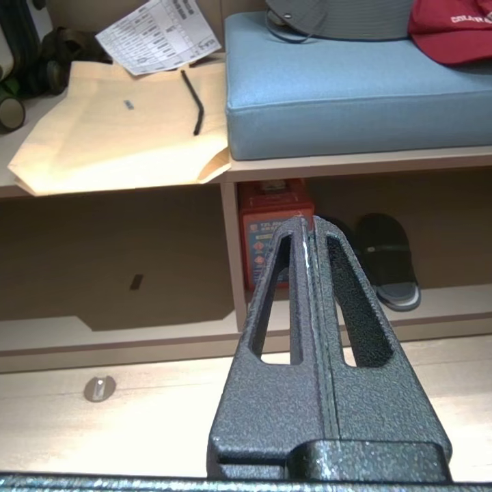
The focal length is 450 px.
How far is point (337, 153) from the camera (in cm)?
64.5
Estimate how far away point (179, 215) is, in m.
1.100
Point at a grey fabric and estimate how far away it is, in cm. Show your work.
Pixel: (337, 19)
Edges: (281, 20), (408, 20)
Apparent size = 408 - 281 = 127 px
Physical size ≈ 20.4 cm
Distance = focal length × physical size / apparent size = 450 × 20.4 / 127 = 72.3 cm
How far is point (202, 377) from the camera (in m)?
0.856
